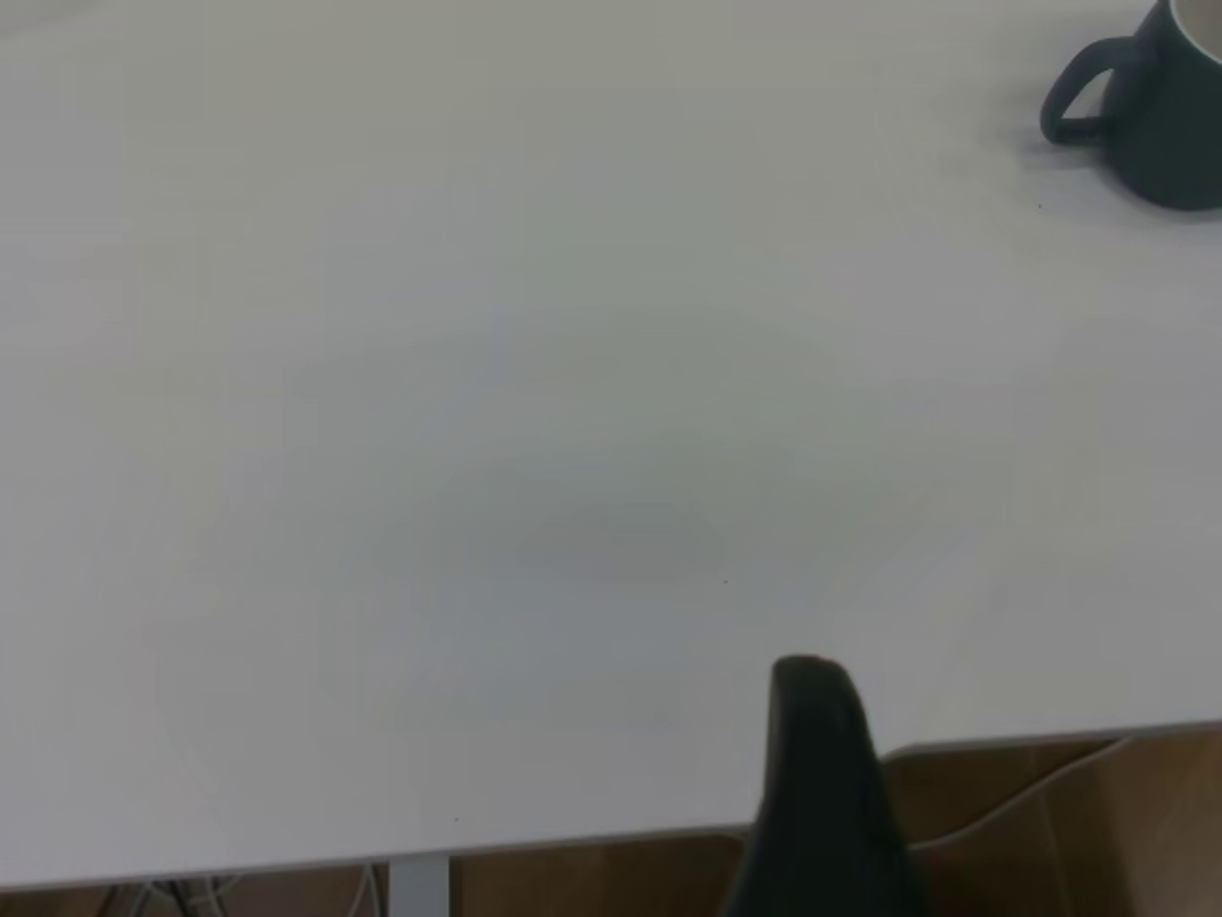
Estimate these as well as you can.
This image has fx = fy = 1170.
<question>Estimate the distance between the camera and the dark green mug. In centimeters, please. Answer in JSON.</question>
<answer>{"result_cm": 52.9}</answer>
